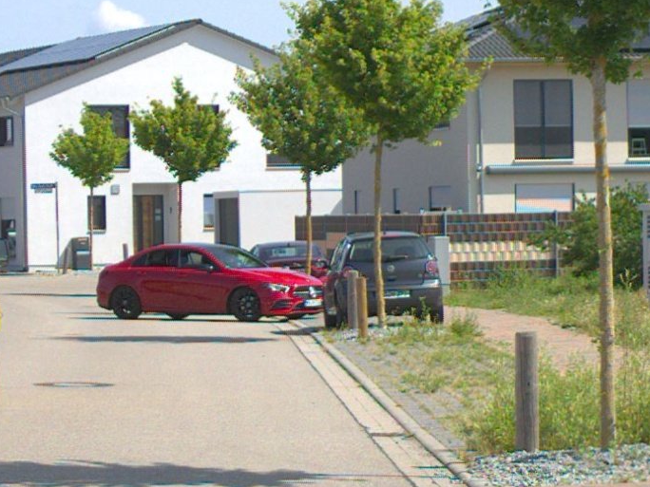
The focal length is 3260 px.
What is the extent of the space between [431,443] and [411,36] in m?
21.4

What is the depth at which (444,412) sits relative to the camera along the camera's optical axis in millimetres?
28552

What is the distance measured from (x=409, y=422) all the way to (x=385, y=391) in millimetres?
5137

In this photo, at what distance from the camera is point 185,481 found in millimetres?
20639

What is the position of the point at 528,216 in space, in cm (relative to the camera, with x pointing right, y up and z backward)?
(431, 55, -6914)

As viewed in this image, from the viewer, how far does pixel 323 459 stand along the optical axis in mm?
23106

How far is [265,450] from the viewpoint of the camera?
24.2 meters

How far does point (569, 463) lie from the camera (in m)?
21.2

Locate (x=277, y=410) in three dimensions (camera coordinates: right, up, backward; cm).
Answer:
(-43, -149, -2910)

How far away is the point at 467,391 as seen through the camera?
1227 inches

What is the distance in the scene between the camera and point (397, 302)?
45425 millimetres

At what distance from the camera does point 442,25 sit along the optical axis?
45.9 meters

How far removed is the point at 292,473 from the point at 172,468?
941 mm

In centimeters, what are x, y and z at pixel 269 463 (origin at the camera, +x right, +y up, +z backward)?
(-39, -151, -2252)

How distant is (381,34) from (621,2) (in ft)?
81.4

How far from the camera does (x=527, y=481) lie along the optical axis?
20292 mm
